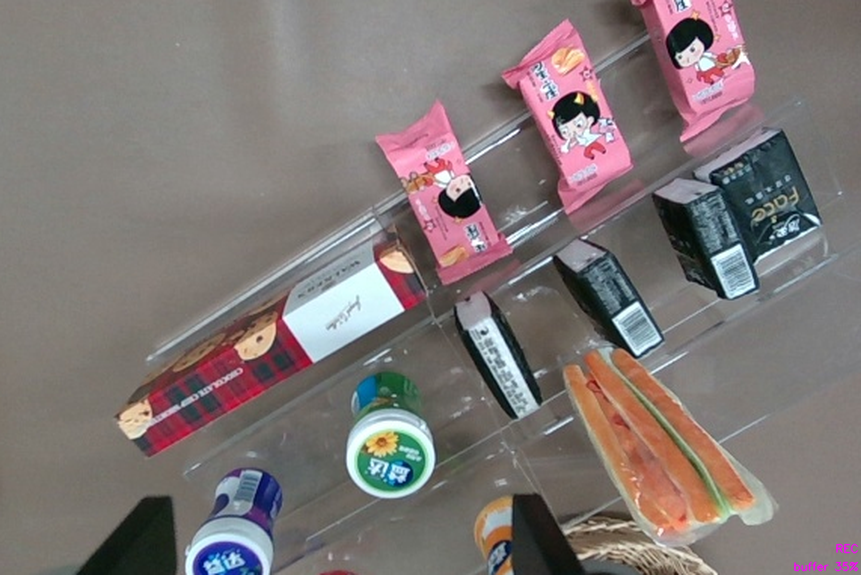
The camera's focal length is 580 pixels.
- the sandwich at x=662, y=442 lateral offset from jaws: right by 15.5 cm
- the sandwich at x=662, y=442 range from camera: 30.4 cm
